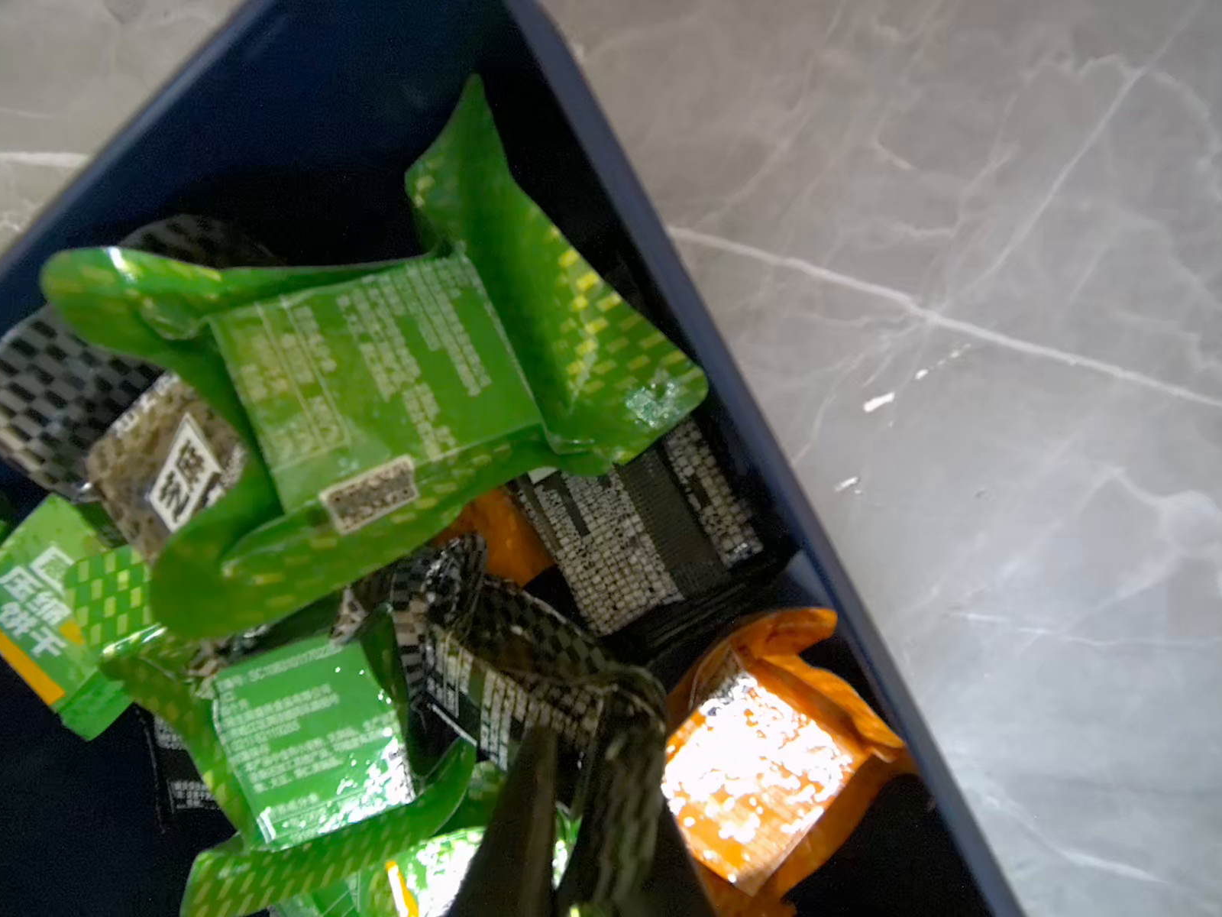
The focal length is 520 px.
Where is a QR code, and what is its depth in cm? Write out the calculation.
Position in the image: (370, 494)
Opposite edges: (330, 514), (414, 474)
Size in the image = √((414 - 330)² + (514 - 474)²) = 93 px
Physical size ≈ 1.2 cm
Depth = focal length · physical size / size in the image = 520 · 1.2 / 93 = 6.7 cm
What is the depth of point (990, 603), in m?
0.114
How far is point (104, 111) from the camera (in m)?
0.129
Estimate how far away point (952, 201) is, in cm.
10.2
